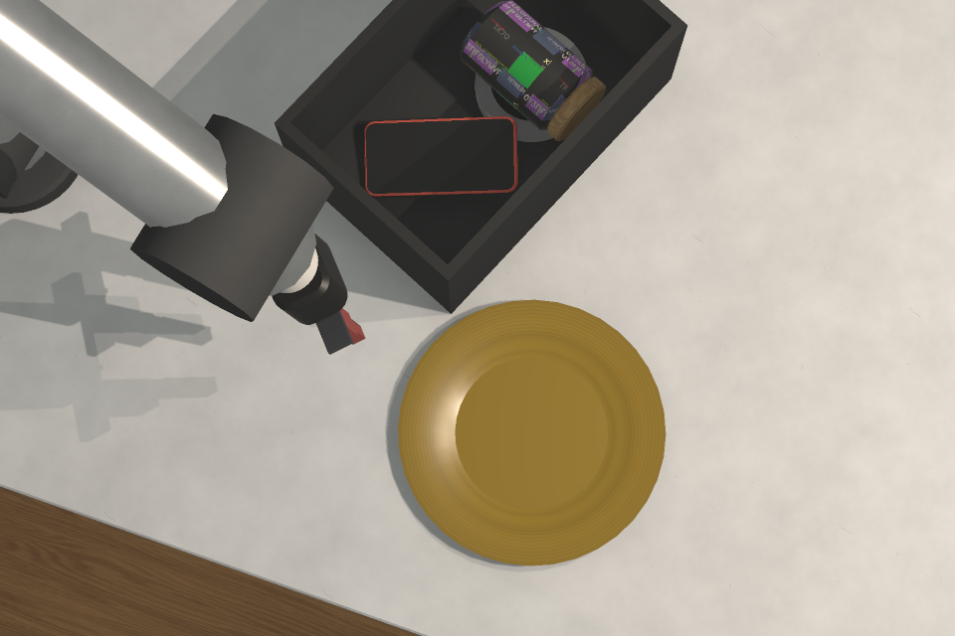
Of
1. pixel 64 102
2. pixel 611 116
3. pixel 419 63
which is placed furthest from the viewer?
pixel 419 63

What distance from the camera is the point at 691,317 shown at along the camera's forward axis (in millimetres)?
2010

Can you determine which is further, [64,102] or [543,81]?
[543,81]

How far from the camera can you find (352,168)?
2030 millimetres

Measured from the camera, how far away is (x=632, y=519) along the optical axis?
196.4cm

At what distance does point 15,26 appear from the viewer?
4.784 feet

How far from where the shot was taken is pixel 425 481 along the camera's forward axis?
1973mm

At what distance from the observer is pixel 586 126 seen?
1.864 m

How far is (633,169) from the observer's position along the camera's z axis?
6.668ft

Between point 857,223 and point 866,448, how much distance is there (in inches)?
8.17

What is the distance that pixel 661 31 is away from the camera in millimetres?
1914

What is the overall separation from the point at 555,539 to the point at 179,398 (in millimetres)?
362

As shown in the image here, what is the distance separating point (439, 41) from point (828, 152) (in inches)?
14.70

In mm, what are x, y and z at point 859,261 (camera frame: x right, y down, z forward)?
(348, -51, 2018)

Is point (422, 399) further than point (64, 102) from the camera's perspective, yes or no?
Yes

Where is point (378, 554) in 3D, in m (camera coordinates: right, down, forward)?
(-0.088, 0.211, 1.976)

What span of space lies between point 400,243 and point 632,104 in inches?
9.90
